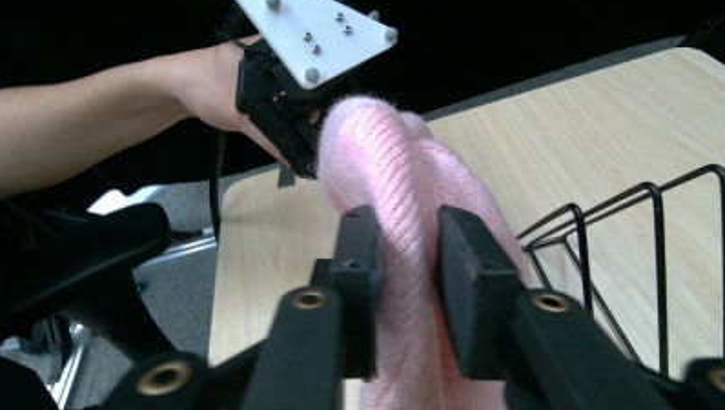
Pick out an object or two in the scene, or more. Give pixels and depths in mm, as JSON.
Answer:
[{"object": "dark office chair", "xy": [75, 254], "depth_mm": 419}, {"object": "hat", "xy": [392, 163], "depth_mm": 111}]

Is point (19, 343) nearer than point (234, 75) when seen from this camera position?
No

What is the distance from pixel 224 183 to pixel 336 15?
1376 mm

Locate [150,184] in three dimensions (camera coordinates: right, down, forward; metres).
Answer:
(-0.720, -0.068, 1.347)

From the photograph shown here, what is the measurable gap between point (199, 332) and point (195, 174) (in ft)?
1.672

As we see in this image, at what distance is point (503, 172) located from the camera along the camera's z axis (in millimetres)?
412

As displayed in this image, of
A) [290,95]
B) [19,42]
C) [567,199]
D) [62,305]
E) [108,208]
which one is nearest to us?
[290,95]

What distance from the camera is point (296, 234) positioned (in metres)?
0.424

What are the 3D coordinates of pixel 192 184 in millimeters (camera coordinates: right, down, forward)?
(-679, -80, 1586)

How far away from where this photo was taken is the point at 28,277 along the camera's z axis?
1.334ft

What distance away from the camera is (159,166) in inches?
50.84

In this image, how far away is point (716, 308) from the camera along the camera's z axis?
0.283 m

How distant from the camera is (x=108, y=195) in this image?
1472 mm

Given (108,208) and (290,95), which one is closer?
(290,95)

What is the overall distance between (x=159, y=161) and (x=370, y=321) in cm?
137.1

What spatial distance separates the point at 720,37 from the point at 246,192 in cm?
142.6

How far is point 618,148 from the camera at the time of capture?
1.303 feet

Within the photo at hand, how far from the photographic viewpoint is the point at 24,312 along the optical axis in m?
0.391
